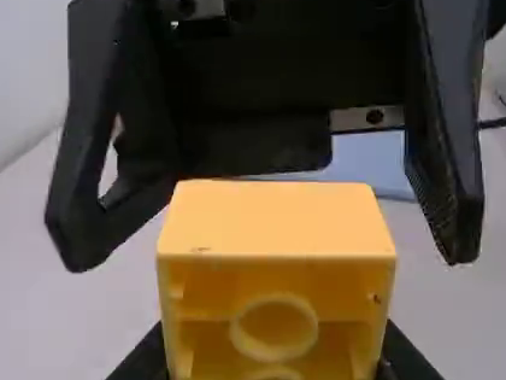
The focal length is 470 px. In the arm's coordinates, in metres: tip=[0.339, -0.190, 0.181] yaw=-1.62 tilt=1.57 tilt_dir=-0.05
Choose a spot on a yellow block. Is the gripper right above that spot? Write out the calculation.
Yellow block: pixel (275, 276)
Where the gripper would land: (272, 331)
Offset right in the image ≈ 0.000 m
Offset up in the image ≈ -0.018 m (measured parallel to the ground, though from here the point appears above the landing spot)
Image right, in the arm's axes = (cos(yaw), sin(yaw)) = (cos(-1.62), sin(-1.62)) = (-0.049, -0.999)
Image up, in the arm's axes = (-sin(yaw), cos(yaw)) = (0.999, -0.049)
Move = offset right × image right + offset up × image up = 0.000 × (-0.049, -0.999) + (-0.018) × (0.999, -0.049) = (-0.018, 0.001) m
Goal = tip + move = (0.339, -0.190) + (-0.018, 0.001) = (0.321, -0.189) m
Length of the move = √((-0.018)² + 0.001²) = 0.018 m
Lined up (within 0.02 m)? 0.018 < 0.02, so yes
